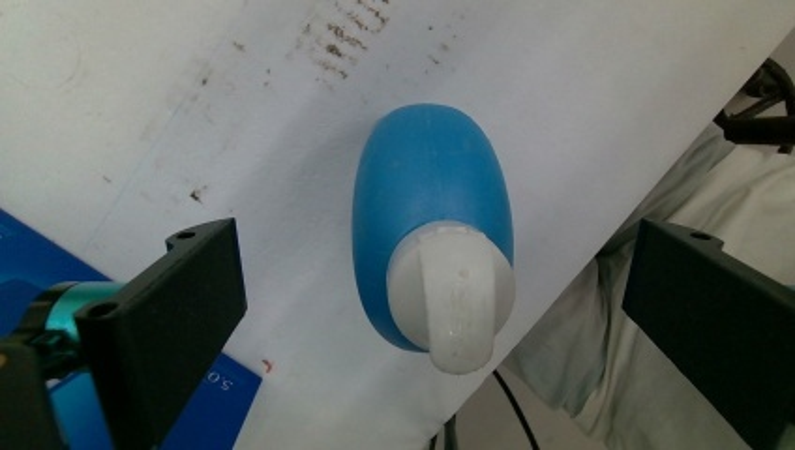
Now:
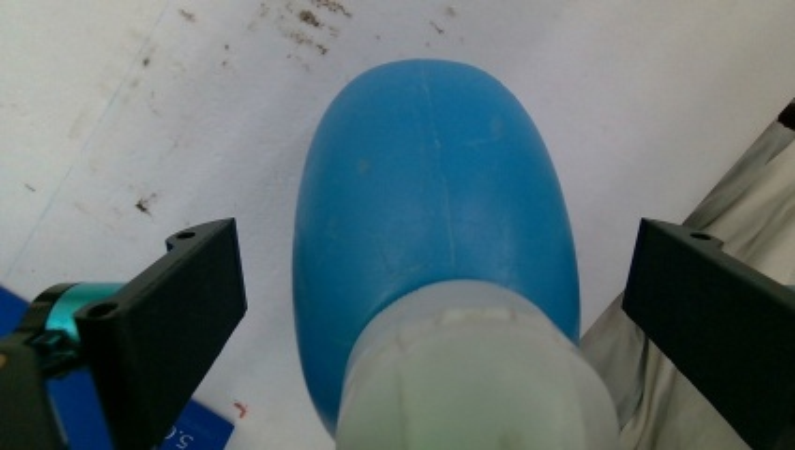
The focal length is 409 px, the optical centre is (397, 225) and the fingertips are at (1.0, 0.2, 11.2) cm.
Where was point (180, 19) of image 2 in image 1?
[233, 49]
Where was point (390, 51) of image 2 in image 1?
[397, 77]
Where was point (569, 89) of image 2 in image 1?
[537, 108]
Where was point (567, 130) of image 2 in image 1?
[535, 141]
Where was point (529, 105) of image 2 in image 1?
[506, 121]
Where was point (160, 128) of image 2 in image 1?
[213, 134]
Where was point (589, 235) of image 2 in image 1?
[553, 224]
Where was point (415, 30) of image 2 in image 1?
[416, 61]
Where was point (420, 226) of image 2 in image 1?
[426, 195]
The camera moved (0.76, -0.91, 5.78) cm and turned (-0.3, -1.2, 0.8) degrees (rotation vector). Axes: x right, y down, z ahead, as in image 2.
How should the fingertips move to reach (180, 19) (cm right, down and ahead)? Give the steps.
In image 1: (233, 49)
Lens distortion: small
Corrected for the turn = (233, 49) rotated by (0.3, 1.2, -0.8) degrees = (240, 50)
Parallax in x = 240 - 180 = 60 px
Pixels from centre = 240 - 397 = -157 px
Depth = (focal length * move right - pixels from centre * move ahead) / parallax = (409 * 0.76 - (-157) * 5.78) / 60 = (310.84 - (-907.46)) / 60 = 1218.3 / 60 = 20.3 cm
Right of the camera = (x - centre x) * depth / focal length = (180 - 397) * 20.3 / 409 = -10.8 cm
Down from the camera = (y - centre y) * depth / focal length = (19 - 225) * 20.3 / 409 = -10.2 cm
From the fingertips = (right, down, depth) - fingertips = (-10.8, -10.2, 20.3) - (1.0, 0.2, 11.2) = (-11.8, -10.4, 9.1) cm
Would closing now pinch that exact spot? no
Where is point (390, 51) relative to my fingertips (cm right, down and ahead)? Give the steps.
In image 1: (397, 77)
Lens distortion: small
Corrected for the turn = (397, 77) rotated by (0.3, 1.2, -0.8) degrees = (403, 75)
Parallax in y = 75 - 51 = 24 px
Pixels from centre = 75 - 225 = -150 px
Depth = (focal length * move down - pixels from centre * move ahead) / parallax = (409 * (-0.91) - (-150) * 5.78) / 24 = (-372.19 - (-867)) / 24 = 494.81 / 24 = 20.6 cm
Right of the camera = (x - centre x) * depth / focal length = (390 - 397) * 20.6 / 409 = -0.4 cm
Down from the camera = (y - centre y) * depth / focal length = (51 - 225) * 20.6 / 409 = -8.8 cm
From the fingertips = (right, down, depth) - fingertips = (-0.4, -8.8, 20.6) - (1.0, 0.2, 11.2) = (-1.4, -9.0, 9.4) cm
Would closing now pinch that exact spot? no
